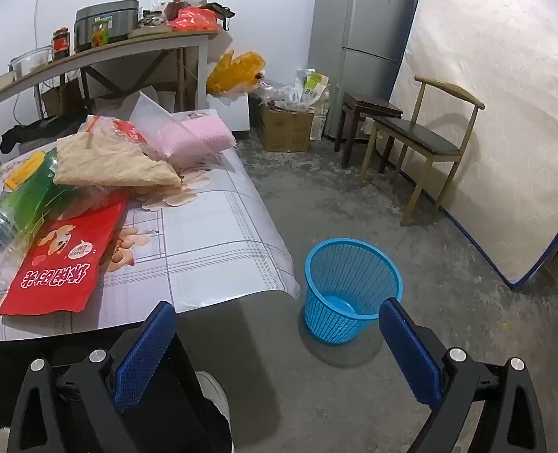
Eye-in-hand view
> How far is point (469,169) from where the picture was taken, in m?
1.061
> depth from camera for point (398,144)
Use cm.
149.7
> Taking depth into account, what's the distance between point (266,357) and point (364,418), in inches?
12.3
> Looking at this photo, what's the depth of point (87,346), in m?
0.144
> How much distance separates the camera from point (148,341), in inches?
3.1
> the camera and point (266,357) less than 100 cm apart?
yes
